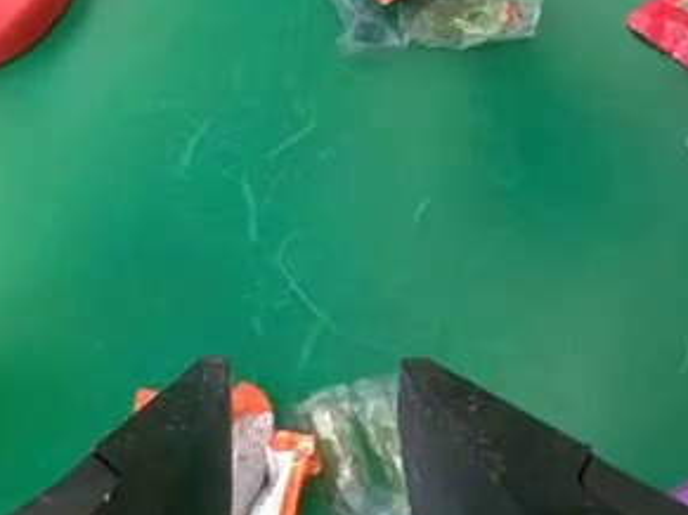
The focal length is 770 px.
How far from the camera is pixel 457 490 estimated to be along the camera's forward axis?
85 millimetres

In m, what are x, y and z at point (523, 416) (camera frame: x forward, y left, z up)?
(0.088, -0.019, -0.018)

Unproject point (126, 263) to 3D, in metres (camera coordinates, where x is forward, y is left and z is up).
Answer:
(0.427, 0.125, -0.003)

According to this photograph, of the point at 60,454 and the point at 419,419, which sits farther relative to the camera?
the point at 60,454

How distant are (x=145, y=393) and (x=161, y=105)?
0.574ft

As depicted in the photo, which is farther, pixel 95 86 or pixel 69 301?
pixel 95 86

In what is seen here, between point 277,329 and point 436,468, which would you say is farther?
point 277,329

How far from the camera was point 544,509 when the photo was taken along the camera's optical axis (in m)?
0.068

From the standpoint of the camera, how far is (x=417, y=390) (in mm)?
98

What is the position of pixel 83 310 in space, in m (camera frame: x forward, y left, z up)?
(0.421, 0.149, -0.030)

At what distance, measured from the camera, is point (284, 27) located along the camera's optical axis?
0.462m

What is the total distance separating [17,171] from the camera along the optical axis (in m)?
0.455

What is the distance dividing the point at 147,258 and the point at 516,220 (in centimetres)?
20.1

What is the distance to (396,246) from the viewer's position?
16.19 inches

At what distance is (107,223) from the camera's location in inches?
17.20

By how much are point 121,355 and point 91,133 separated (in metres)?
0.143

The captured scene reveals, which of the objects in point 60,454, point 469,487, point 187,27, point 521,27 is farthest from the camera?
point 187,27

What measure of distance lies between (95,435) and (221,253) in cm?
12.0

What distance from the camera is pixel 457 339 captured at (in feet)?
1.288

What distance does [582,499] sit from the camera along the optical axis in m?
0.069

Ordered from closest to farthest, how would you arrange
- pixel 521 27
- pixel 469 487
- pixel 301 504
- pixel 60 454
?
pixel 469 487 → pixel 301 504 → pixel 60 454 → pixel 521 27

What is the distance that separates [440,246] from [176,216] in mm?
149

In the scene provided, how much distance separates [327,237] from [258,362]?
0.077m
